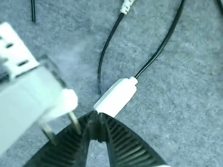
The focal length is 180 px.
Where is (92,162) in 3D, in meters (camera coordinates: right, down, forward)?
(-0.023, 0.096, 0.222)

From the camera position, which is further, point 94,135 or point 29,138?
point 29,138

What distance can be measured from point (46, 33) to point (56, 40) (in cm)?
1.5

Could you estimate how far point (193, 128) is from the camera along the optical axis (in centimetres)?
22.2

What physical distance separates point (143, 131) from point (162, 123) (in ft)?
0.084

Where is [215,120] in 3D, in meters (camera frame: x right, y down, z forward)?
(0.128, 0.045, 0.222)

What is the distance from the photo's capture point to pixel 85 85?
0.218 meters

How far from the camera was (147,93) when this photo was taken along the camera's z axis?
218 millimetres

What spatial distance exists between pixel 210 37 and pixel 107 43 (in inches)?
4.86

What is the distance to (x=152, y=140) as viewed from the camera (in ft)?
0.728

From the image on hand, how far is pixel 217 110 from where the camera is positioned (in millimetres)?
221

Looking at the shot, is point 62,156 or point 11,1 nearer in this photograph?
point 62,156

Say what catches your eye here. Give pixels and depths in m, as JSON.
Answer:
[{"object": "white outlet socket", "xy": [116, 95], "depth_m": 0.186}]

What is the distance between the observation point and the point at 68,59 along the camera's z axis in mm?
216

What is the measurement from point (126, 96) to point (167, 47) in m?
0.080

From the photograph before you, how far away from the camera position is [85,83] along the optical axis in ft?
0.713

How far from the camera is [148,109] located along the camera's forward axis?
0.220 meters

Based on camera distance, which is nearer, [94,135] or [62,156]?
[62,156]
